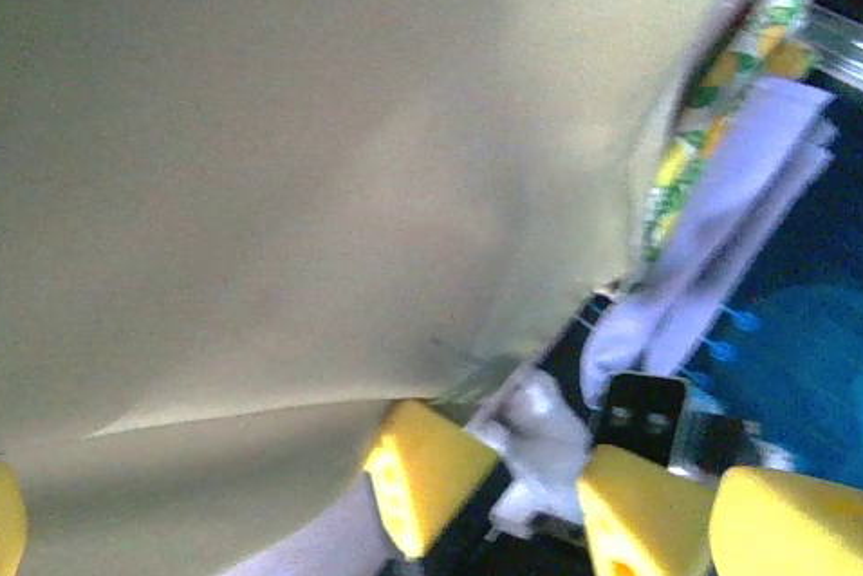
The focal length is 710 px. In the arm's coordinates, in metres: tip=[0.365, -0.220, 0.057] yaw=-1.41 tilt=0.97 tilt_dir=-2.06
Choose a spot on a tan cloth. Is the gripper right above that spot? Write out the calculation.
Tan cloth: pixel (138, 83)
Spot straight below the gripper: (159, 319)
Error right in the picture ≈ 0.011 m (as if seen from straight overhead; perspective puts the point's pixel left of the landing spot)
Error up in the picture ≈ 0.041 m
Picture right, in the arm's axes = (cos(yaw), sin(yaw)) = (cos(-1.41), sin(-1.41)) = (0.160, -0.987)
Picture up, in the arm's axes = (-sin(yaw), cos(yaw)) = (0.987, 0.160)
Move = error right × picture right + error up × picture up = 0.011 × (0.160, -0.987) + 0.041 × (0.987, 0.160) = (0.042, -0.004) m
Target = tip + move = (0.365, -0.220) + (0.042, -0.004) = (0.407, -0.224) m
Distance to move = √(0.042² + (-0.004)²) = 0.042 m
Lined up (within 0.02 m)? 0.042 ≥ 0.02, so no
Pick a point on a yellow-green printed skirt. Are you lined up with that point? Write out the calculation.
Yellow-green printed skirt: pixel (695, 120)
Spot straight below the gripper: (159, 319)
Error right in the picture ≈ 0.300 m
Error up in the picture ≈ -0.185 m (as if seen from straight overhead; perspective puts the point's pixel above the landing spot)
Picture right, in the arm's axes = (cos(yaw), sin(yaw)) = (cos(-1.41), sin(-1.41)) = (0.160, -0.987)
Picture up, in the arm's axes = (-sin(yaw), cos(yaw)) = (0.987, 0.160)
Move = error right × picture right + error up × picture up = 0.300 × (0.160, -0.987) + (-0.185) × (0.987, 0.160) = (-0.135, -0.326) m
Target = tip + move = (0.365, -0.220) + (-0.135, -0.326) = (0.230, -0.546) m
Distance to move = √((-0.135)² + (-0.326)²) = 0.353 m
Lined up (within 0.02 m)? 0.353 ≥ 0.02, so no
